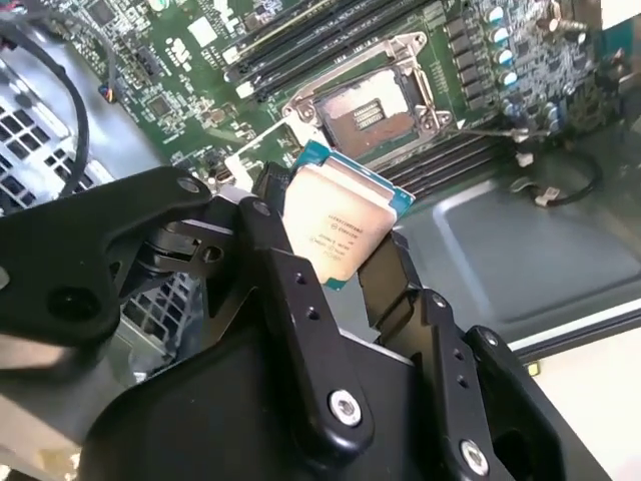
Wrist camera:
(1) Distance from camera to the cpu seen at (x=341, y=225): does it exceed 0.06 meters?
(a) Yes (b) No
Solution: a
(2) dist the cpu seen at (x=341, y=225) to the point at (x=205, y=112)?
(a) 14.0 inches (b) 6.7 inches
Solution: b
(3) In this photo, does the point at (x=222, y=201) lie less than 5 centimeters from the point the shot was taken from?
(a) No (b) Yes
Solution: a
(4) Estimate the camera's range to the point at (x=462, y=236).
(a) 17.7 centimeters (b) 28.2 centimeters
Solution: b
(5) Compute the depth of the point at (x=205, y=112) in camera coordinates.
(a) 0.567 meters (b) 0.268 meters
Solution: b
